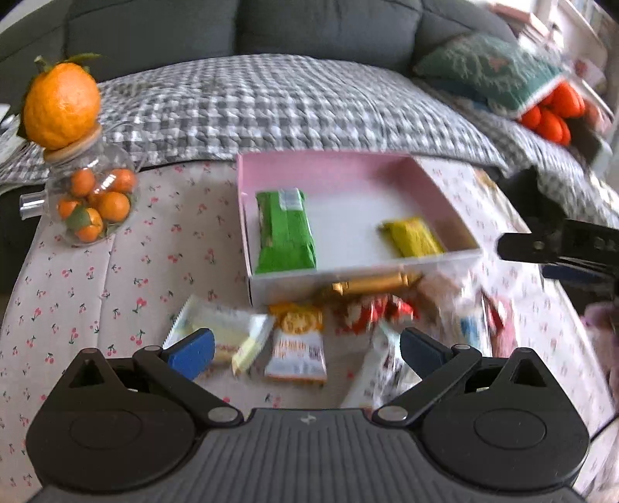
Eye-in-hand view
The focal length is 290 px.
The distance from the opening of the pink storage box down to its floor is 1.8 inches.
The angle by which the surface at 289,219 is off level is 4°.
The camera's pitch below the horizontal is 49°.
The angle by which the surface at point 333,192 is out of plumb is 89°.
